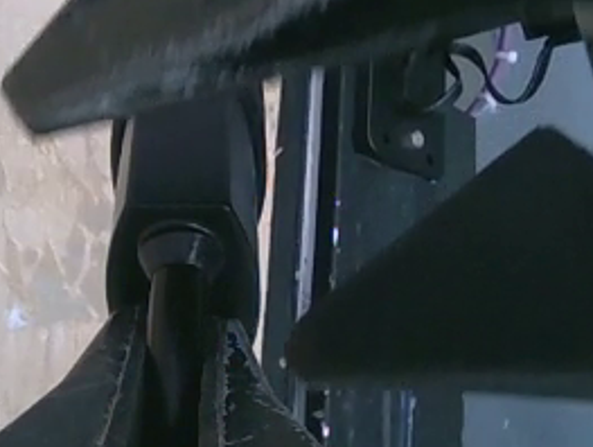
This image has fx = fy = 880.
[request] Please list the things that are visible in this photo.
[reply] Dark gripper parts, a black object with a rounded stem, a metal rail, a dark plate with a bolt, and some cables are visible.
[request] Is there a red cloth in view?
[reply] No, there is not.
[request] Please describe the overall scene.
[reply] The photo is a close view of mostly black mechanical parts, with dark, angular shapes reaching in from the edges. A black object with a cylindrical stem stands on the left in front of a pale, mottled surface. To its right are a vertical metal rail and a dark plate with a bolt, with cables near the upper right.
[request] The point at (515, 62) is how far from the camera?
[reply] 22.5 inches
